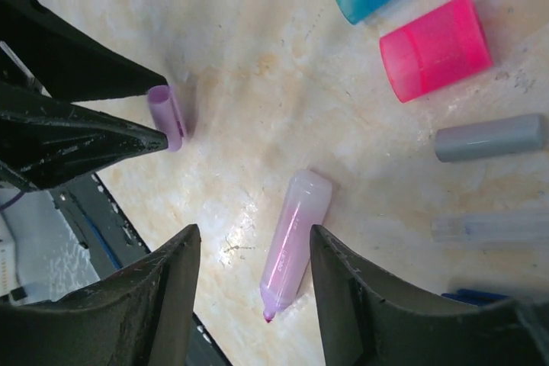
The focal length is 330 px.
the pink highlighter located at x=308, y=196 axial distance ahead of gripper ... 0.9 inches
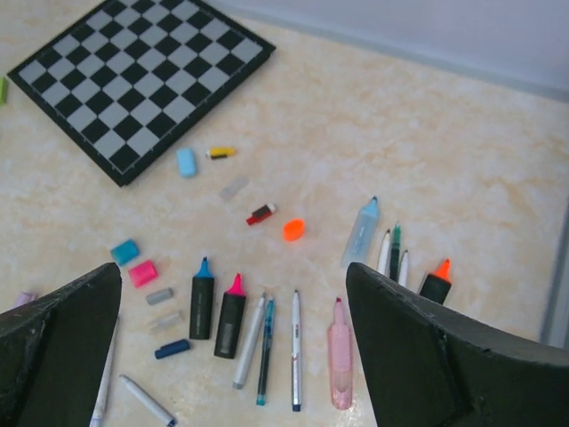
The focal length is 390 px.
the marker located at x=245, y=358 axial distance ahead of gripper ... 3.1 inches
